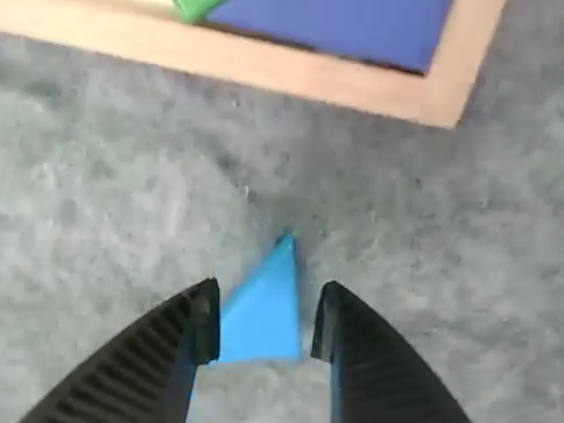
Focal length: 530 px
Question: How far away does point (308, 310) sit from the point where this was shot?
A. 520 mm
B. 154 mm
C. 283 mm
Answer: B

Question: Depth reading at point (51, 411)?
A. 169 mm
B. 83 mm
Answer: B

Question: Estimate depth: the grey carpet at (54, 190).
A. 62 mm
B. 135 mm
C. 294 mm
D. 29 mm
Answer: B

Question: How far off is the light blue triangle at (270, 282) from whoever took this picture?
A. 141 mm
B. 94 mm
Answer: A

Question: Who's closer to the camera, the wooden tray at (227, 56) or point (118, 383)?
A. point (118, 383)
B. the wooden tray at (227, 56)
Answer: A

